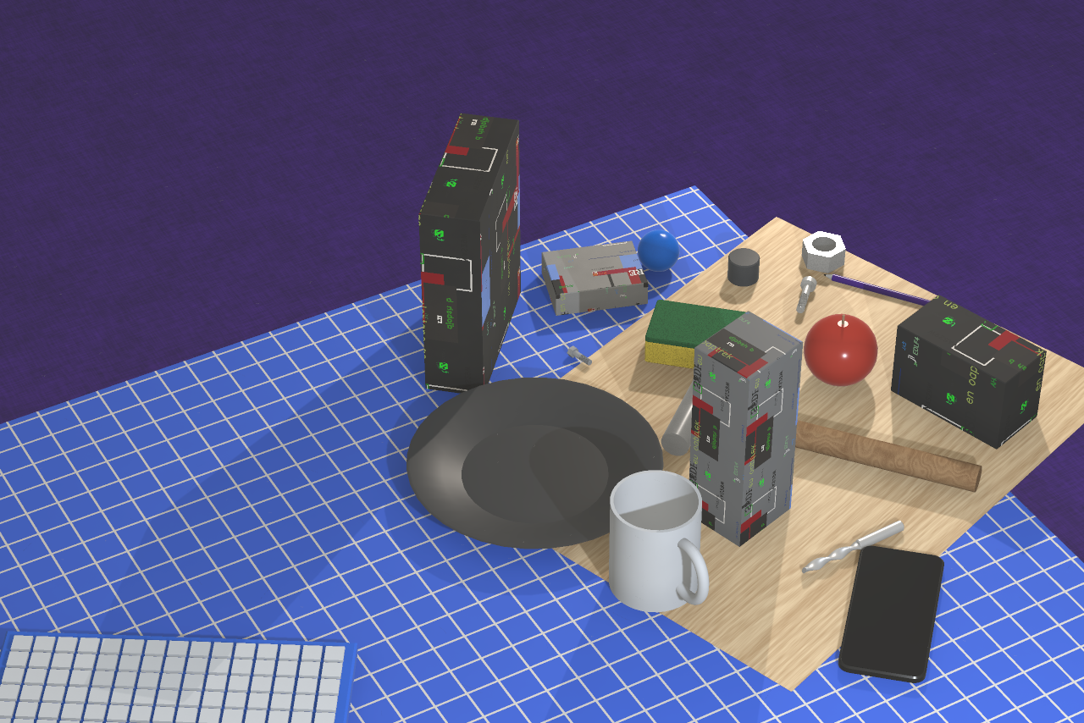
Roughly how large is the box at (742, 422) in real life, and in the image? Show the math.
Real span ~ 21.1 cm
Edge pixels: (734, 542), (751, 313)
Span in the image = sqrt((751 - 734)**2 + (542 - 313)**2) = 230 px
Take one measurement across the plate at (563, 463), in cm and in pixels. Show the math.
Real span ~ 23.3 cm
Edge pixels: (406, 463), (662, 463)
Span in the image = 662 - 406 = 256 px
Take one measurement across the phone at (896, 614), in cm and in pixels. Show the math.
Real span ~ 7.3 cm
Edge pixels: (849, 607), (934, 621)
Span in the image = sqrt((934 - 849)**2 + (621 - 607)**2) = 86 px
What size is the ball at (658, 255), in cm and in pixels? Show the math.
Real span ~ 4.1 cm
Edge pixels: (658, 229), (658, 271)
Span in the image = 271 - 229 = 42 px
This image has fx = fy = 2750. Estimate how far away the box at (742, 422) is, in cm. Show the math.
Depth = focal length * real span / span in the image = 2750 * 21.1 / 230 = 252.3 cm
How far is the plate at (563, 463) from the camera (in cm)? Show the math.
Depth = focal length * real span / span in the image = 2750 * 23.3 / 256 = 250.3 cm
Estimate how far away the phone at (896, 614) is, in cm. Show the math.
Depth = focal length * real span / span in the image = 2750 * 7.3 / 86 = 233.4 cm
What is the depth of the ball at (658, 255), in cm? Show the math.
Depth = focal length * real span / span in the image = 2750 * 4.1 / 42 = 268.5 cm
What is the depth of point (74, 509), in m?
2.478
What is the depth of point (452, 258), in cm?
249.7
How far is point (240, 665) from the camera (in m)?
2.304
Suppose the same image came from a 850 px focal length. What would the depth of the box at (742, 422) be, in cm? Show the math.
Depth = focal length * real span / span in the image = 850 * 21.1 / 230 = 78.0 cm
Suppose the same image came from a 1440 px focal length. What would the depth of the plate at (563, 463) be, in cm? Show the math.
Depth = focal length * real span / span in the image = 1440 * 23.3 / 256 = 131.1 cm
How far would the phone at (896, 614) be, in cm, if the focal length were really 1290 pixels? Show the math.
Depth = focal length * real span / span in the image = 1290 * 7.3 / 86 = 109.5 cm
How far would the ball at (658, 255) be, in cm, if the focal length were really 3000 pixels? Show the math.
Depth = focal length * real span / span in the image = 3000 * 4.1 / 42 = 292.9 cm
